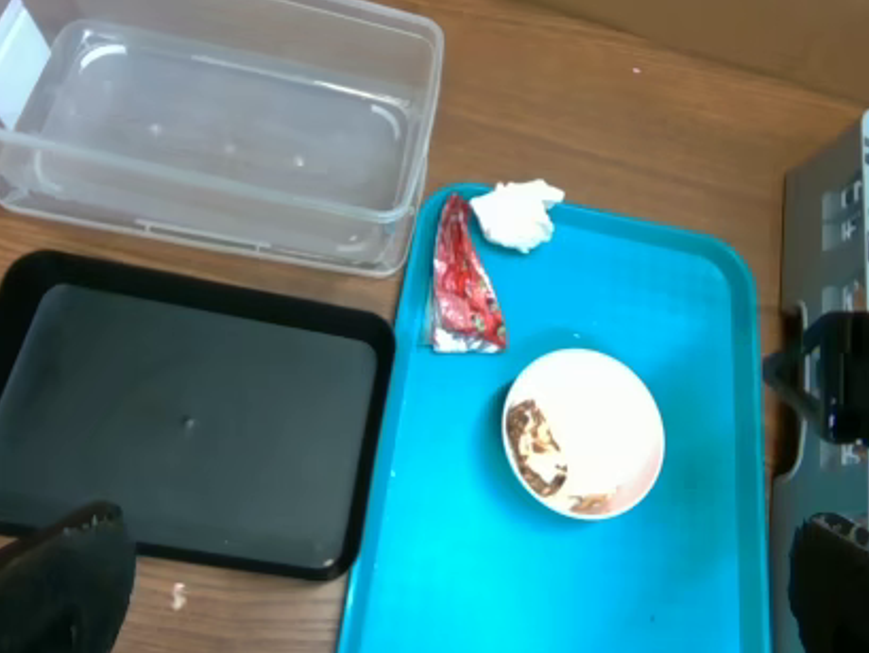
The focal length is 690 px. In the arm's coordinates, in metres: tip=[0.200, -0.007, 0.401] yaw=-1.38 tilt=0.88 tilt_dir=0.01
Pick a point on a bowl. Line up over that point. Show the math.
Bowl: at (583, 434)
Where the gripper would land: (330, 582)
Gap right in the picture ≈ 0.177 m
Gap up in the picture ≈ 0.105 m
Picture right, in the arm's axes = (cos(yaw), sin(yaw)) = (cos(-1.38), sin(-1.38)) = (0.190, -0.982)
Picture up, in the arm's axes = (-sin(yaw), cos(yaw)) = (0.982, 0.190)
Move = gap right × picture right + gap up × picture up = 0.177 × (0.190, -0.982) + 0.105 × (0.982, 0.190) = (0.137, -0.154) m
Target = tip + move = (0.200, -0.007) + (0.137, -0.154) = (0.337, -0.161) m
Length of the move = √(0.137² + (-0.154)²) = 0.206 m
Lined up already (within 0.02 m)? 0.206 ≥ 0.02, so no
